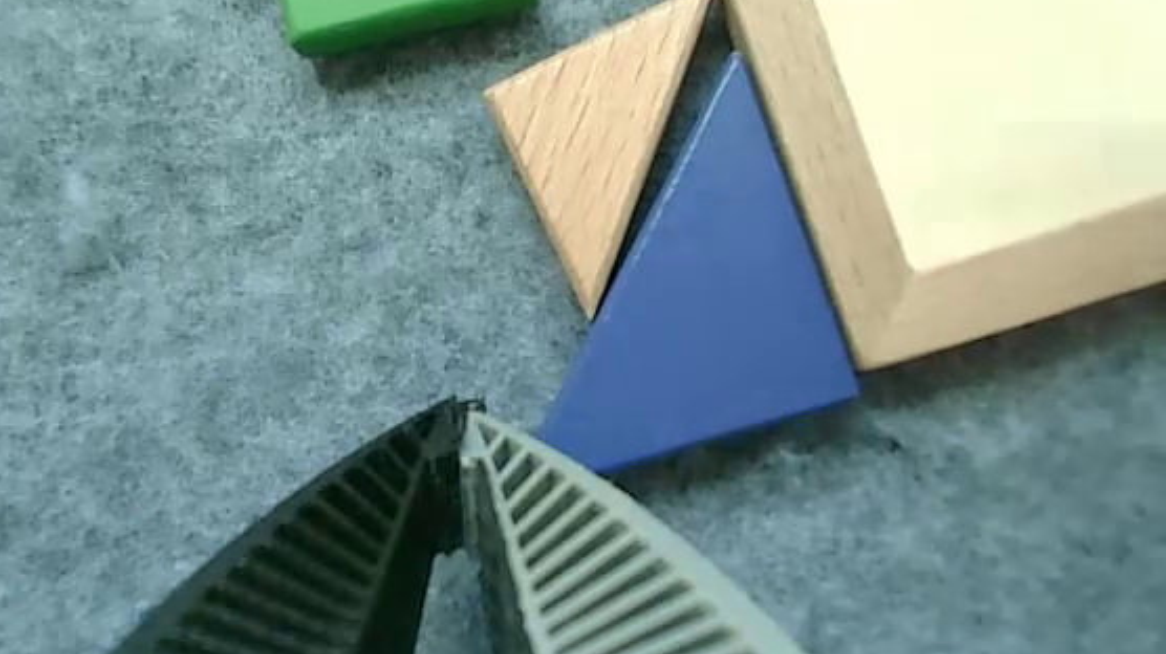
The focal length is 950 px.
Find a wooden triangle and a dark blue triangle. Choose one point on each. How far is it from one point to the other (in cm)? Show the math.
Wooden triangle: pixel (605, 133), depth ≈ 12.4 cm
Dark blue triangle: pixel (716, 313), depth ≈ 12.0 cm
Difference in the image plane ≈ 2.7 cm
Depth difference = 12.4 − 12.0 = 0.4 cm
Total distance = √(difference in the image plane² + depth difference²) = √(2.7² + 0.4²) = 2.7 cm
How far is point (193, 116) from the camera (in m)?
0.140
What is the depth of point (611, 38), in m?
0.125
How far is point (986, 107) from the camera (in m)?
0.123
